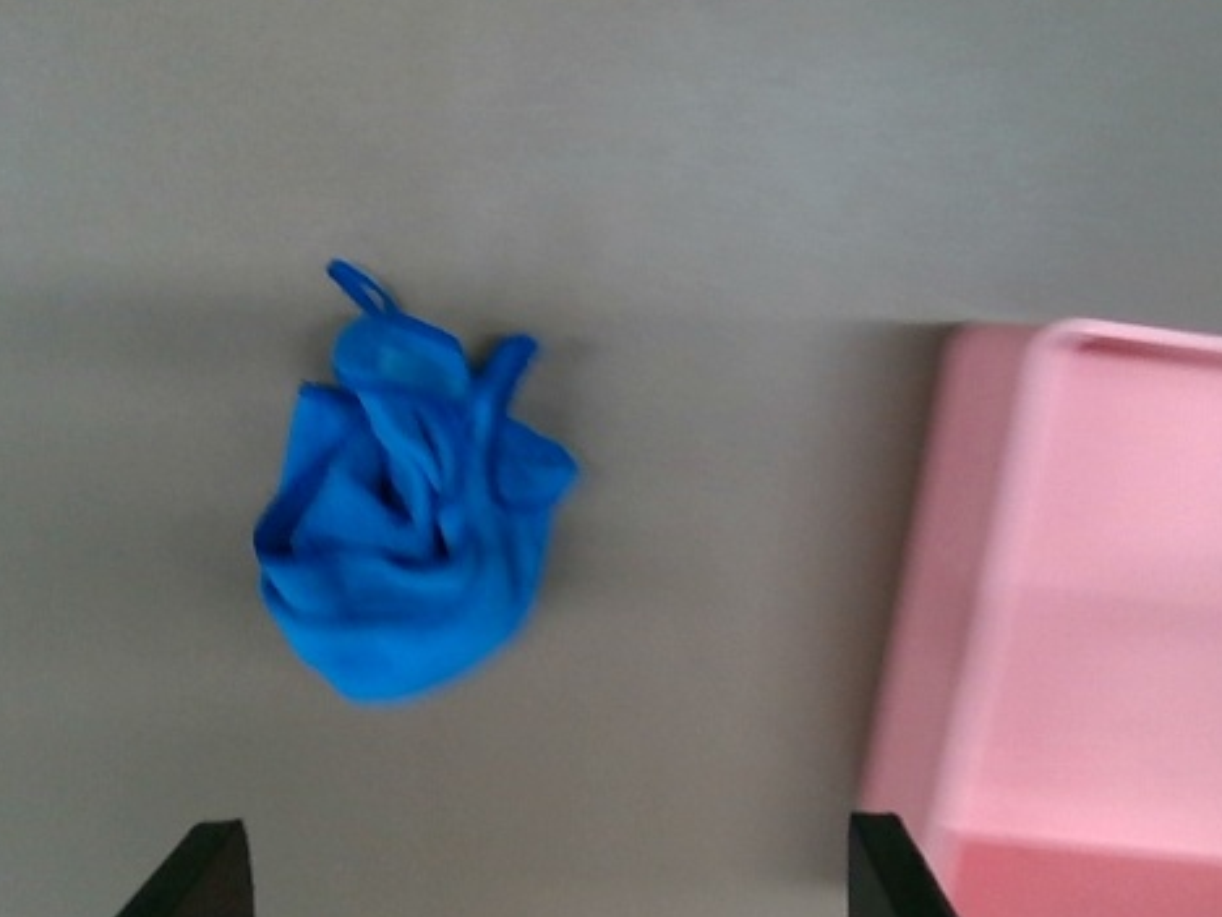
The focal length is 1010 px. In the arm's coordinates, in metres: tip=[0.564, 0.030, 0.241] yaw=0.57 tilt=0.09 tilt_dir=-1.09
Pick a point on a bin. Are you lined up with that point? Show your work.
Bin: at (1186, 649)
Where the gripper would land: (588, 487)
Gap right in the image ≈ 0.247 m
Gap up in the image ≈ -0.070 m
Image right, in the arm's axes = (cos(yaw), sin(yaw)) = (cos(0.57), sin(0.57)) = (0.842, 0.540)
Image up, in the arm's axes = (-sin(yaw), cos(yaw)) = (-0.540, 0.842)
Move = gap right × image right + gap up × image up = 0.247 × (0.842, 0.540) + (-0.070) × (-0.540, 0.842) = (0.246, 0.074) m
Target = tip + move = (0.564, 0.030) + (0.246, 0.074) = (0.810, 0.104) m
Distance to move = √(0.246² + 0.074²) = 0.257 m
Lined up (within 0.02 m)? 0.257 ≥ 0.02, so no
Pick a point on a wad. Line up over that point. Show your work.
Wad: at (403, 518)
Where the gripper would land: (588, 487)
Gap right in the image ≈ -0.068 m
Gap up in the image ≈ -0.004 m
Image right, in the arm's axes = (cos(yaw), sin(yaw)) = (cos(0.57), sin(0.57)) = (0.842, 0.540)
Image up, in the arm's axes = (-sin(yaw), cos(yaw)) = (-0.540, 0.842)
Move = gap right × image right + gap up × image up = -0.068 × (0.842, 0.540) + (-0.004) × (-0.540, 0.842) = (-0.055, -0.040) m
Target = tip + move = (0.564, 0.030) + (-0.055, -0.040) = (0.509, -0.010) m
Distance to move = √((-0.055)² + (-0.040)²) = 0.068 m
Lined up before moving (within 0.02 m)? 0.068 ≥ 0.02, so no
